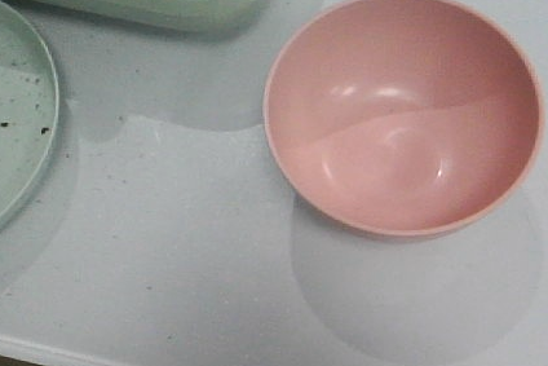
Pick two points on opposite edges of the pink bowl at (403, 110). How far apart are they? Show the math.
Real size ~ 13.5 cm
Edge pixels: (264, 113), (542, 113)
Size in the image = 542 - 264 = 278 px
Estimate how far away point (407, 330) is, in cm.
33.1
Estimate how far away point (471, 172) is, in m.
0.336
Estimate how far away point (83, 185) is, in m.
0.361
